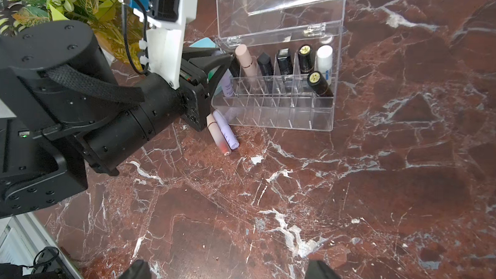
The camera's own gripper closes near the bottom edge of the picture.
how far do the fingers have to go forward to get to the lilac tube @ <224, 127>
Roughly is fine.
292 millimetres
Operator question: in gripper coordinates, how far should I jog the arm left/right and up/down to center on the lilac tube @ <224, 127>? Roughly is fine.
Left by 7 millimetres and down by 51 millimetres
